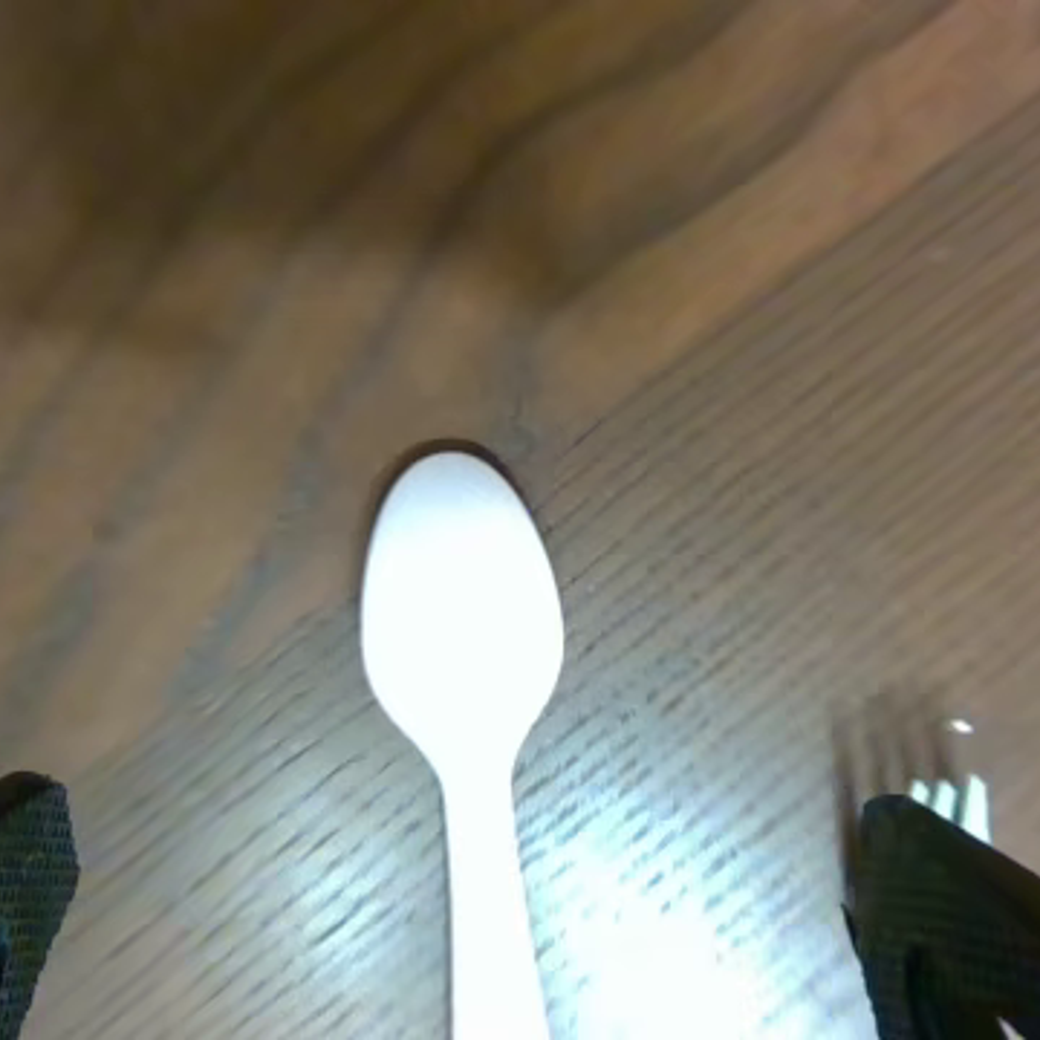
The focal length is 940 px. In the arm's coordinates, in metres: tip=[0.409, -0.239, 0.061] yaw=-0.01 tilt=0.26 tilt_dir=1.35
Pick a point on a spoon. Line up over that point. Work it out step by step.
Spoon: at (457, 593)
Where the gripper would land: (432, 654)
Error right in the picture ≈ 0.004 m
Error up in the picture ≈ 0.010 m
Picture right, in the arm's axes = (cos(yaw), sin(yaw)) = (cos(-0.01), sin(-0.01)) = (1.000, -0.010)
Picture up, in the arm's axes = (-sin(yaw), cos(yaw)) = (0.010, 1.000)
Move = error right × picture right + error up × picture up = 0.004 × (1.000, -0.010) + 0.010 × (0.010, 1.000) = (0.004, 0.010) m
New position = tip + move = (0.409, -0.239) + (0.004, 0.010) = (0.413, -0.229) m
Distance to move = √(0.004² + 0.010²) = 0.011 m
Lined up already (within 0.02 m)? 0.011 < 0.02, so yes
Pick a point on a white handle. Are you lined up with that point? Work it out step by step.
White handle: at (478, 986)
Where the gripper would land: (432, 654)
Error right in the picture ≈ 0.009 m
Error up in the picture ≈ -0.068 m
Picture right, in the arm's axes = (cos(yaw), sin(yaw)) = (cos(-0.01), sin(-0.01)) = (1.000, -0.010)
Picture up, in the arm's axes = (-sin(yaw), cos(yaw)) = (0.010, 1.000)
Move = error right × picture right + error up × picture up = 0.009 × (1.000, -0.010) + (-0.068) × (0.010, 1.000) = (0.008, -0.068) m
New position = tip + move = (0.409, -0.239) + (0.008, -0.068) = (0.417, -0.307) m
Distance to move = √(0.008² + (-0.068)²) = 0.068 m
Lined up (within 0.02 m)? 0.068 ≥ 0.02, so no
